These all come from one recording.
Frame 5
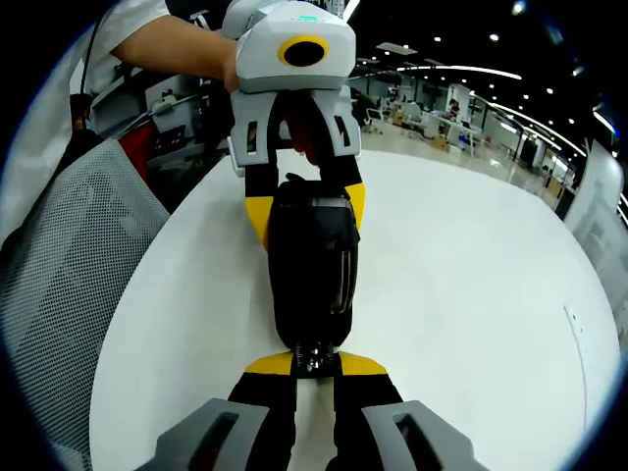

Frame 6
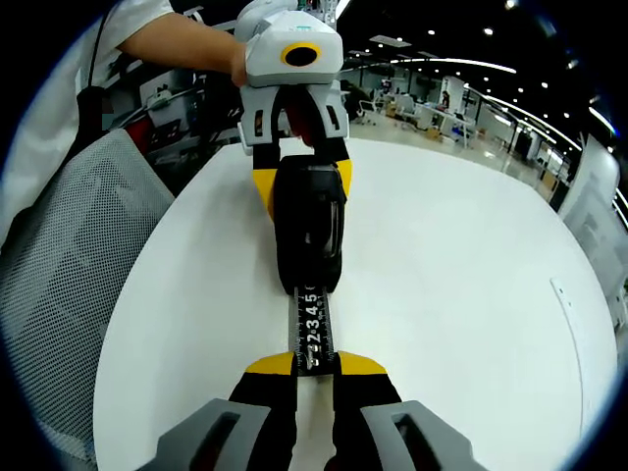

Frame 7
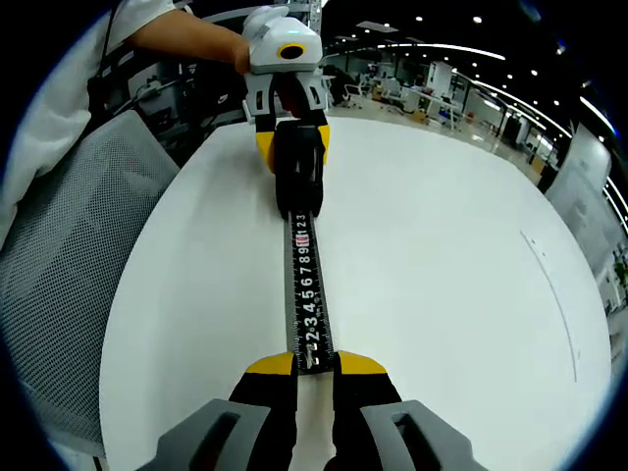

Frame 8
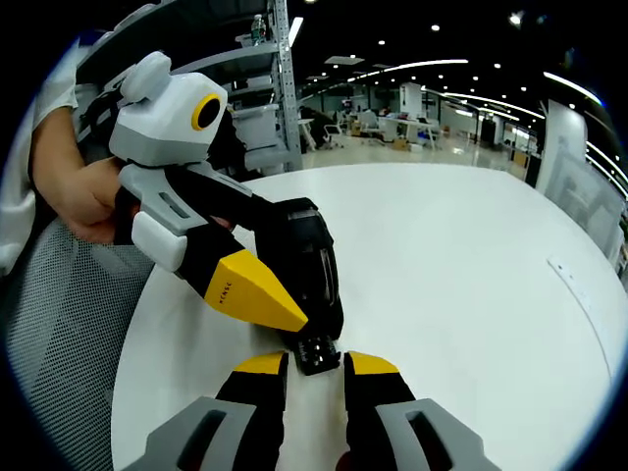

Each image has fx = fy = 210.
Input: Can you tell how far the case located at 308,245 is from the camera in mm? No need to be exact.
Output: 127 mm
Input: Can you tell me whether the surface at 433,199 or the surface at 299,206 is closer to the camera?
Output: The surface at 299,206
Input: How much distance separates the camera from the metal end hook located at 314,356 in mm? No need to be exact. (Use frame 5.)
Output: 115 mm
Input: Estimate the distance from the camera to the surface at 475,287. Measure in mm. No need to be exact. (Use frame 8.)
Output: 170 mm
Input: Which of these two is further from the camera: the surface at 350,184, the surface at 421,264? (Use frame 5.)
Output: The surface at 421,264
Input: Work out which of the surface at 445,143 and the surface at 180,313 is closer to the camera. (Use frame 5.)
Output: The surface at 180,313
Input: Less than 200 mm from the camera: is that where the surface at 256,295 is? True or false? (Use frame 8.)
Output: True
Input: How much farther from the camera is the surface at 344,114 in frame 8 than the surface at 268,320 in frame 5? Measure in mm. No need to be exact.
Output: 4686 mm
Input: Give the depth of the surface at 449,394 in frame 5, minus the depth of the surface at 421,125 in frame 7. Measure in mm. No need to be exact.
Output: -2824 mm
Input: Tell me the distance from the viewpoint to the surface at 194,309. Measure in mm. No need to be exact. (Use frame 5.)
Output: 153 mm
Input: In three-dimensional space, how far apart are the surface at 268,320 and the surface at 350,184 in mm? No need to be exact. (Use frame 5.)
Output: 120 mm
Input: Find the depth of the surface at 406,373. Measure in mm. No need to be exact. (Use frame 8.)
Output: 120 mm
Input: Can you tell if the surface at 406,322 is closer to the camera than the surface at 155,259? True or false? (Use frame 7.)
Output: True
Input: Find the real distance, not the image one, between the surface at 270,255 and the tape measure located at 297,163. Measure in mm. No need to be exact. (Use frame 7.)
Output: 89 mm
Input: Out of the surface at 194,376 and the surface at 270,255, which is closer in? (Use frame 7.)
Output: The surface at 194,376
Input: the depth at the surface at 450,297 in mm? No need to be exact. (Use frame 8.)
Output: 167 mm
